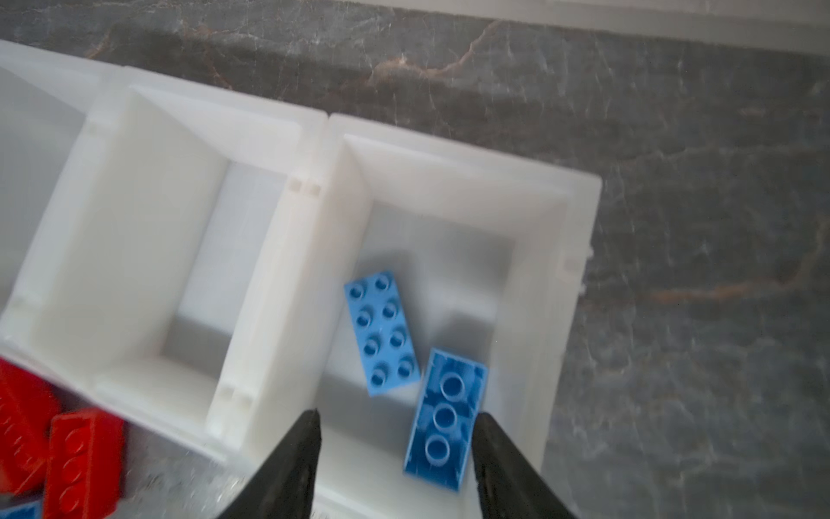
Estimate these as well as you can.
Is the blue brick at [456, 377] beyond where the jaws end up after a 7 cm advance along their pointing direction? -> No
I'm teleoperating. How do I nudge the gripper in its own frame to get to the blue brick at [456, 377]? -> 35 mm to the right; 42 mm down; 56 mm forward
